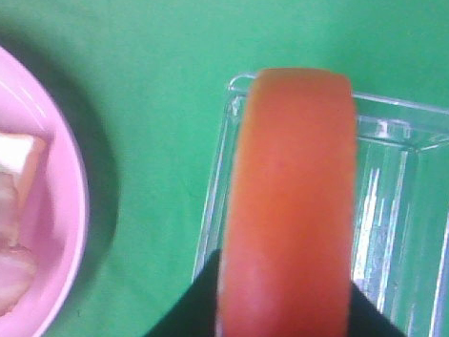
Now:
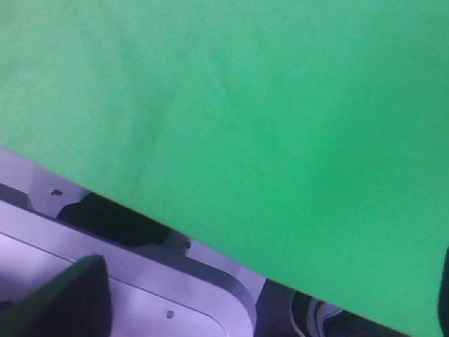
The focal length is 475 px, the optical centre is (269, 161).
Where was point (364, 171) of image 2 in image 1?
out of view
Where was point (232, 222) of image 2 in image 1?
out of view
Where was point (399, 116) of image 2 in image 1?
out of view
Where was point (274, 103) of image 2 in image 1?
out of view
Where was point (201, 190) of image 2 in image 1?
out of view
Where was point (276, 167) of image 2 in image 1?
out of view
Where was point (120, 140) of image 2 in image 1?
out of view
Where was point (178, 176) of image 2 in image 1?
out of view
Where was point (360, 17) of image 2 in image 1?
out of view
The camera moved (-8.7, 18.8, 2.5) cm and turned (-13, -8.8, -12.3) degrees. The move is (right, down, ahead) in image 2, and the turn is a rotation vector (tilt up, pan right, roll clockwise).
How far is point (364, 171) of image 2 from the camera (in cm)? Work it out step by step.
Same point in image 1: out of view, so can't triangulate
Depth by eye ≈ 32.1 cm
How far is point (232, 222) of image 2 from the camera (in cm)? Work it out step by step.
Same point in image 1: out of view, so can't triangulate
Depth by eye ≈ 33.7 cm
